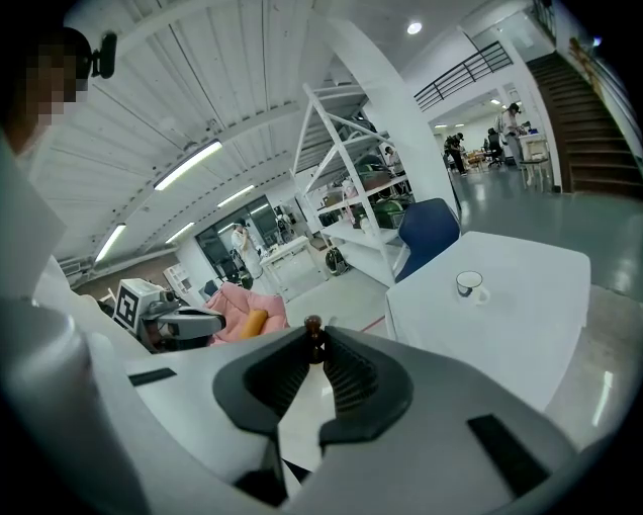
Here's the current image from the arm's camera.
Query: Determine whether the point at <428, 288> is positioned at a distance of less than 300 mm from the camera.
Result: no
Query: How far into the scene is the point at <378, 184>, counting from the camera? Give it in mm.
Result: 1131 mm
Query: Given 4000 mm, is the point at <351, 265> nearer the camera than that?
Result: yes
